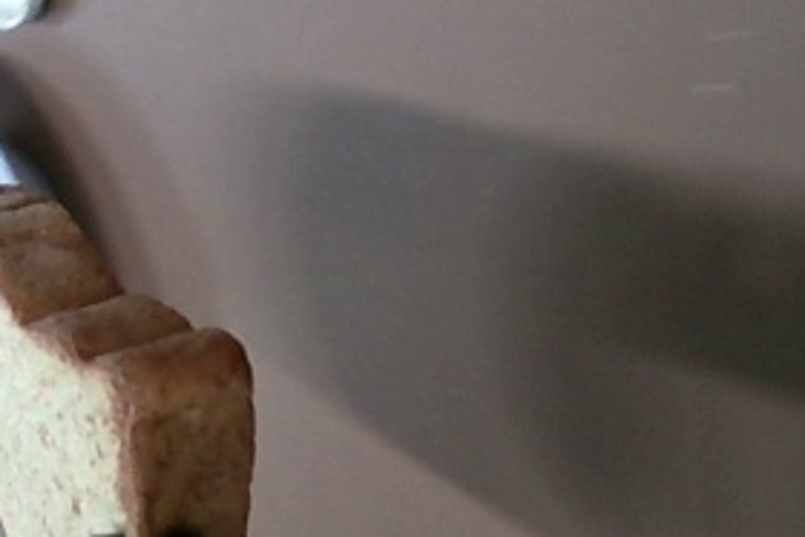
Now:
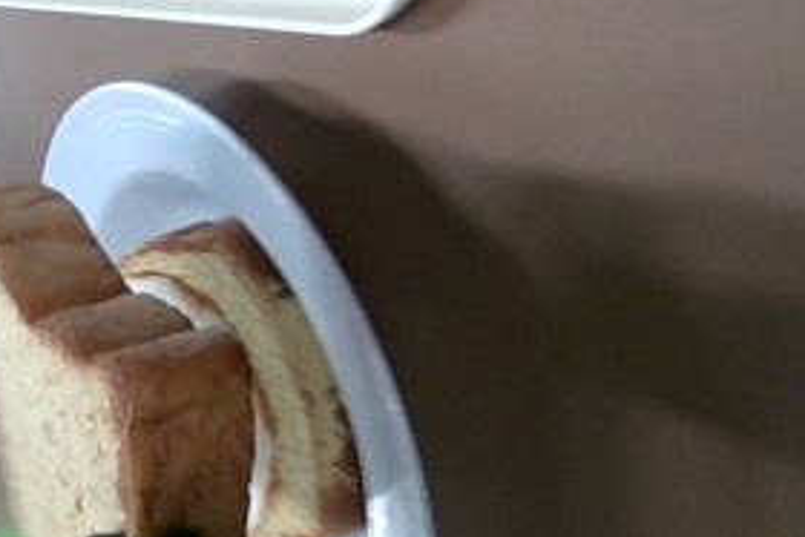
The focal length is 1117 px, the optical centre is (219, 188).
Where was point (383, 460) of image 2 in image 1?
hidden
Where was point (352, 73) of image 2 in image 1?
[32, 49]
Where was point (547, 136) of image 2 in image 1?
[110, 88]
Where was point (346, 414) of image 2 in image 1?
hidden
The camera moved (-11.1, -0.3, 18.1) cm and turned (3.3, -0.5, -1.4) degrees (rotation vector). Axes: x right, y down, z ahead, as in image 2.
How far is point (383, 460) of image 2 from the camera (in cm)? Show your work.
Match in image 1: hidden, so can't triangulate
Depth by eye ≈ 28.8 cm
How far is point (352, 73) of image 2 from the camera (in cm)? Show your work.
Match in image 1: (32, 49)
Lens distortion: small
With the camera's turn undone = (32, 49) rotated by (-3.3, 0.5, 1.4) degrees = (46, 110)
Disparity in x = 46 - 352 = -306 px
Pixels from centre = 46 - 219 = -173 px
Depth = (focal length * move right - pixels from centre * move ahead) / disparity = (1117 * (-11.1) - (-173) * 18.1) / (-306) = (-12398.7 - (-3131.3)) / (-306) = -9267.4 / (-306) = 30.3 cm
